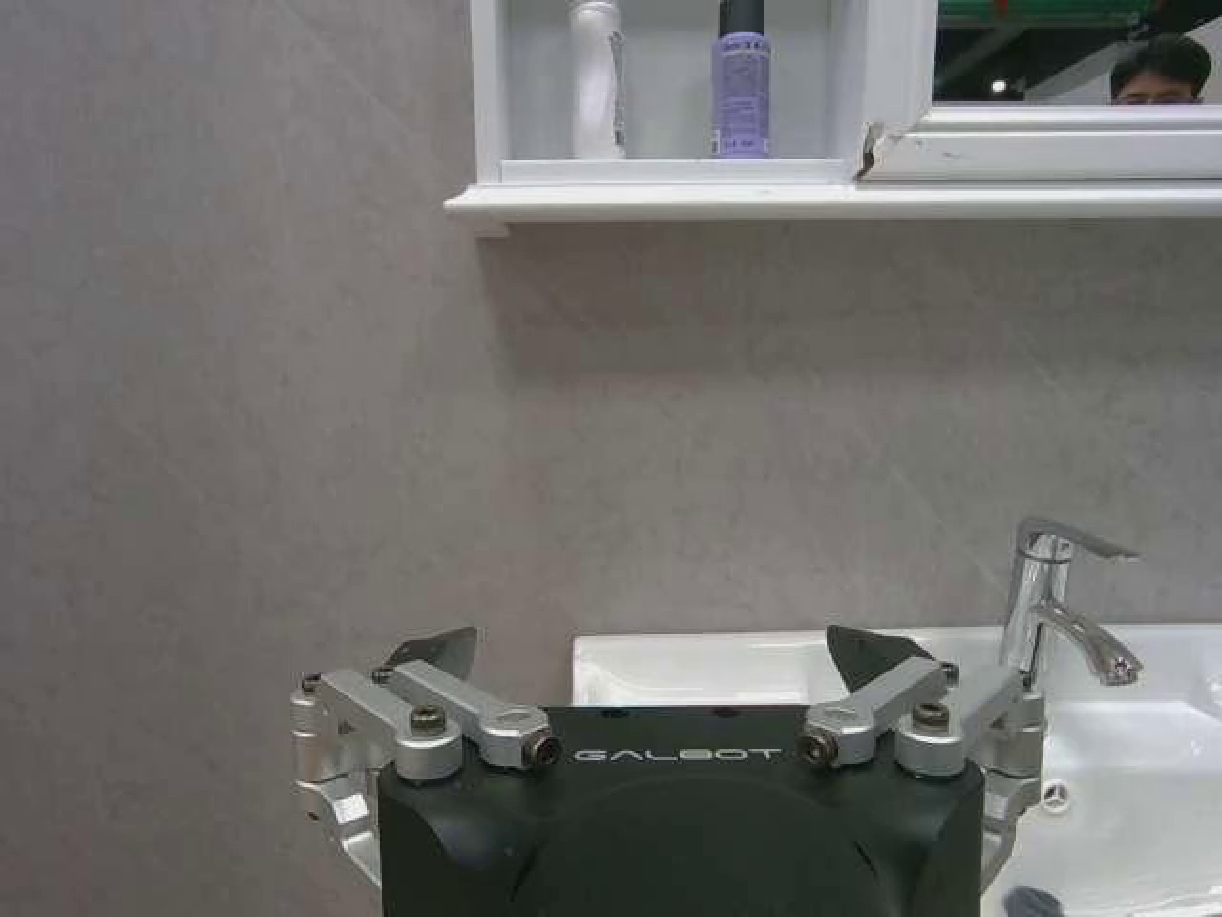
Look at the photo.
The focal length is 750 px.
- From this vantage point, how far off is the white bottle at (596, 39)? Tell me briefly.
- 21.9 in, roughly.
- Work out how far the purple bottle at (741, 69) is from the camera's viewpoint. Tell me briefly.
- Somewhere near 21.9 in.
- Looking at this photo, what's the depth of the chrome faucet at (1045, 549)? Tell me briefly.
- 24.1 in or so.
